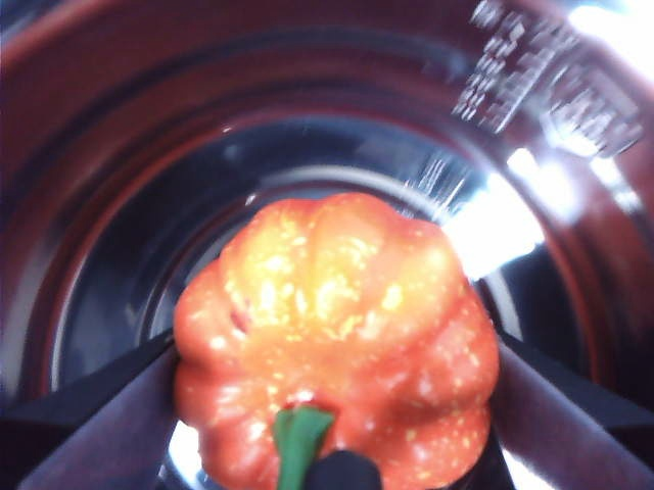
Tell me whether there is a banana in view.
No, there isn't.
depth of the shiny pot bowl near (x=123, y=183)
About 16.0 cm.
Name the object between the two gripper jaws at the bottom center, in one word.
Pumpkin
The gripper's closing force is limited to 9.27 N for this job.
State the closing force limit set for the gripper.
9.27 N
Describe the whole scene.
An orange-red ribbed pumpkin with a green stem sits between two dark gripper jaws. Behind it is a shiny, round, dark reddish-brown container with curved rings and bright reflections. Blurry pale markings or reflections show at the upper right.
